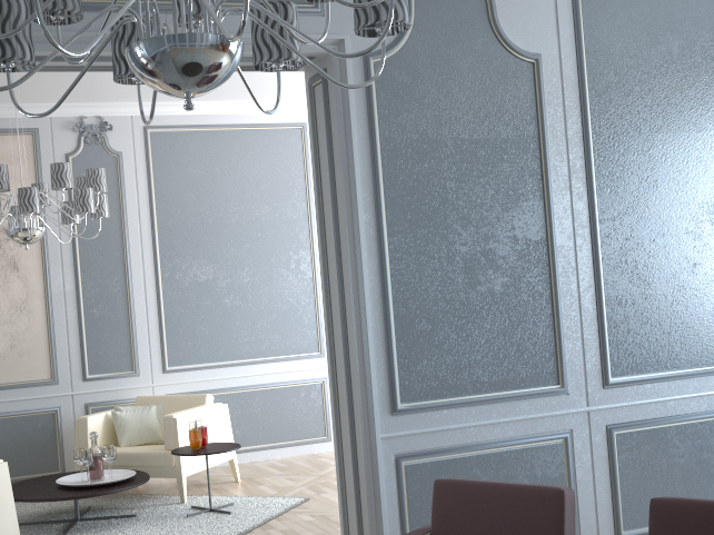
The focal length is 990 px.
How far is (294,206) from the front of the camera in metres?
7.68

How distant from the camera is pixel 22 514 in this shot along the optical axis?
19.6ft

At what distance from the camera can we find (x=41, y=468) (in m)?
6.82

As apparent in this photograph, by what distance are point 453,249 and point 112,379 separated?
12.4 feet

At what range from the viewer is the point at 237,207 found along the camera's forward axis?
295 inches

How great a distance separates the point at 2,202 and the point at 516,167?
4100 millimetres

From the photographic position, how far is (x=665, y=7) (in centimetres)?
456

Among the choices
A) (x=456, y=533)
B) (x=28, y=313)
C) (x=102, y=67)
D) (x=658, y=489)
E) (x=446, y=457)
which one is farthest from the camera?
(x=28, y=313)

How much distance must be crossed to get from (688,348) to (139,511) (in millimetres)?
3291

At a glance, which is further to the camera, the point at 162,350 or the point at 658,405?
the point at 162,350

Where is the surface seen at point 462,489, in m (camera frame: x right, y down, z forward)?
(0.32, 0.69, 3.08)

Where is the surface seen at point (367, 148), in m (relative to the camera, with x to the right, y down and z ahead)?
(0.04, -0.47, 3.94)

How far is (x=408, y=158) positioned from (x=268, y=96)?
3.60 meters

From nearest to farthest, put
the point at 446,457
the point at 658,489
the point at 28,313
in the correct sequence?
the point at 446,457 → the point at 658,489 → the point at 28,313

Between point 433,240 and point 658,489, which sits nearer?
point 433,240

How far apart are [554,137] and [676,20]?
856 mm

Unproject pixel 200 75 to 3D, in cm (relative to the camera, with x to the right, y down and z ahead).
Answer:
(-30, -37, 187)

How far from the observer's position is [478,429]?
407 centimetres

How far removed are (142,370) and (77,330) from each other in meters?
0.56

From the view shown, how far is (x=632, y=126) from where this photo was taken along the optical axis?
4452mm

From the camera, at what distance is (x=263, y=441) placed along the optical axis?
7486 mm

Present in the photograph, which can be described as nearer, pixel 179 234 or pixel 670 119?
pixel 670 119

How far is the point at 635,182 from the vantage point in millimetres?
4444
